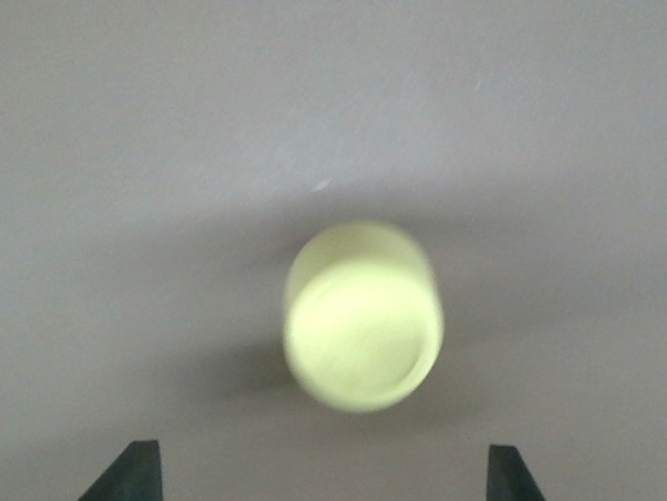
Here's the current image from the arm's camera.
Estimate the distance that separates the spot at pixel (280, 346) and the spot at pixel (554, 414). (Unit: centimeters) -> Straight line: 15.1 centimeters.
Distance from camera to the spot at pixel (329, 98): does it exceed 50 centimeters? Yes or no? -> no
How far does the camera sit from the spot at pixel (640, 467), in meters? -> 0.293 meters or so.
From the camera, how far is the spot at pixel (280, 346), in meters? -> It's 0.290 meters away.
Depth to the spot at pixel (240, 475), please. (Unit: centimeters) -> Roughly 29.8 centimeters.
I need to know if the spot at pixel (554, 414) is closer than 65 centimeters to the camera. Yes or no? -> yes
